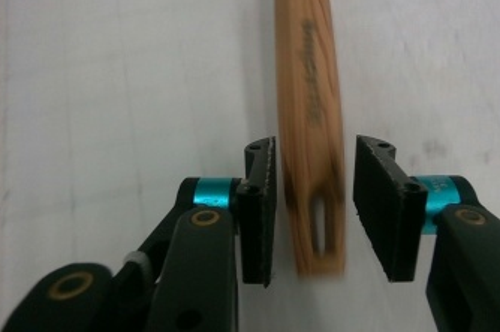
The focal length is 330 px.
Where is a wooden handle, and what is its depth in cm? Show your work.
Pixel: (310, 120)
Opposite edges: (278, 125), (340, 122)
Size in pixels = sqrt((340 - 278)^2 + (125 - 122)^2) = 62 px
Physical size: about 1.8 cm
Distance = focal length * physical size / size in pixels = 330 * 1.8 / 62 = 9.6 cm
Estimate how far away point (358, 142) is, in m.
0.093
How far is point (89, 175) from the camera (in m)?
0.119
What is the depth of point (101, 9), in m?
0.143
